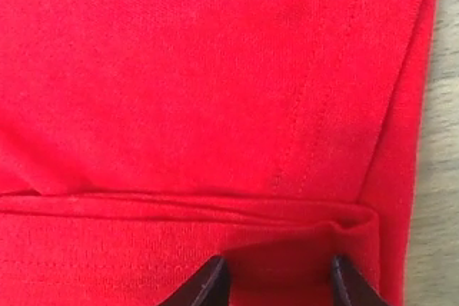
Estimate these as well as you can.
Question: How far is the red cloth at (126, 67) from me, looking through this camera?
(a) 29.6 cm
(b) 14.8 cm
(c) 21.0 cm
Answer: b

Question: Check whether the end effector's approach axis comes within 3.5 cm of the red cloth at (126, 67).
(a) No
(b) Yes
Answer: a

